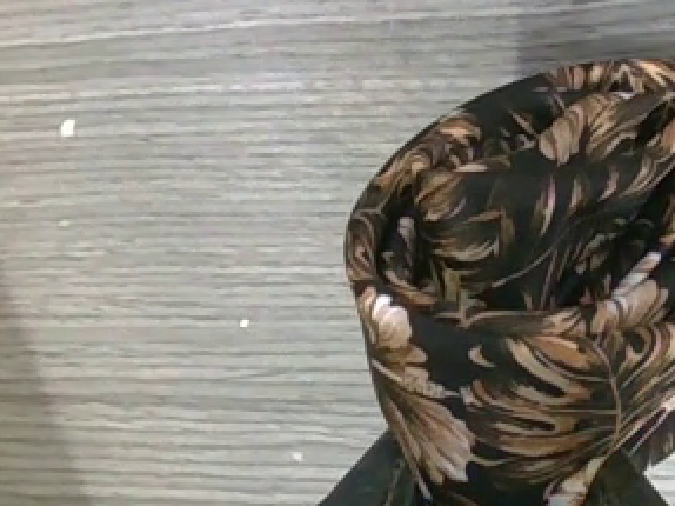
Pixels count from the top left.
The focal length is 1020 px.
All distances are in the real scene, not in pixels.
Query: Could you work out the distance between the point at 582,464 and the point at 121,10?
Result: 11.1 cm
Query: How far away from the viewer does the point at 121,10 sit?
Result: 17.5 cm
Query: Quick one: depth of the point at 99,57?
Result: 18.0 cm
